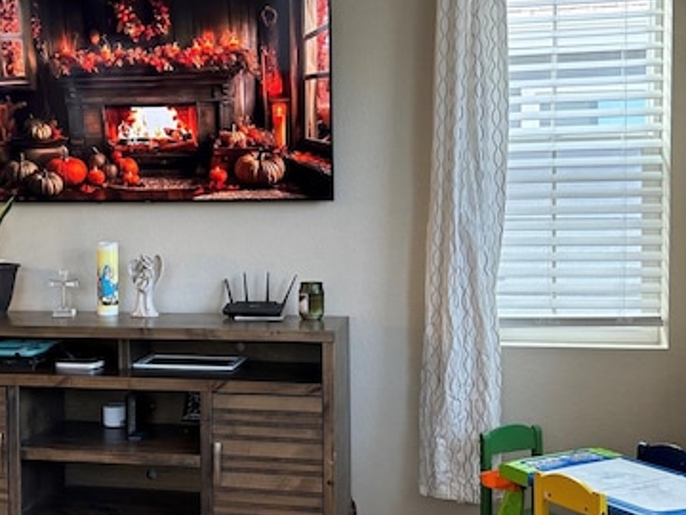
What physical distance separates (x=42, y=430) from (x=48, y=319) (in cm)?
39

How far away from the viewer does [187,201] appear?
3296 mm

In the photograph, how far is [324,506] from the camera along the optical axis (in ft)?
9.42

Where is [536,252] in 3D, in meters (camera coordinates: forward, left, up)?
(3.26, -0.66, 0.02)

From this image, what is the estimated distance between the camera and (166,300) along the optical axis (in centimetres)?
336

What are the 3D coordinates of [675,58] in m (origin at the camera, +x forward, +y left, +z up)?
(3.16, -1.09, 0.66)

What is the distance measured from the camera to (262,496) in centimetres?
290

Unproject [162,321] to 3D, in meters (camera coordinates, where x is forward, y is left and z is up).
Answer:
(3.09, 0.61, -0.22)

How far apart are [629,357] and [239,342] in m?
1.32

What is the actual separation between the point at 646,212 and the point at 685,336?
43 centimetres

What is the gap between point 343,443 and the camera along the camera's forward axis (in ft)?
10.1

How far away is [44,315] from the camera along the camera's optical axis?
128 inches

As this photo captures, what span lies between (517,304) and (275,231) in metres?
0.88

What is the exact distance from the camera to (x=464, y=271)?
308 cm

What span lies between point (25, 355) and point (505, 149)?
173cm

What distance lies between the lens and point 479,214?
307 centimetres

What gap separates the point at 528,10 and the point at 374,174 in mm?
758

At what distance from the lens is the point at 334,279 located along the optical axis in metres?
3.29
